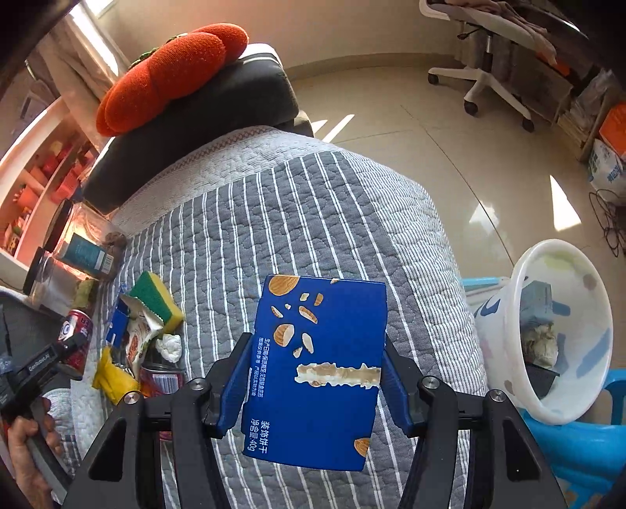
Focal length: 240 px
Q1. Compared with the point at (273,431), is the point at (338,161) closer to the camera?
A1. No.

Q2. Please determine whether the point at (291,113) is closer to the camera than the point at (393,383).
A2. No.

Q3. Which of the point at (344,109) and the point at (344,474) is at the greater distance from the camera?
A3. The point at (344,109).

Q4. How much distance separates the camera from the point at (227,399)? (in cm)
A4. About 7.1cm.

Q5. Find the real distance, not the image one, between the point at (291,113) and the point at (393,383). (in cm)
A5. About 47.1cm.

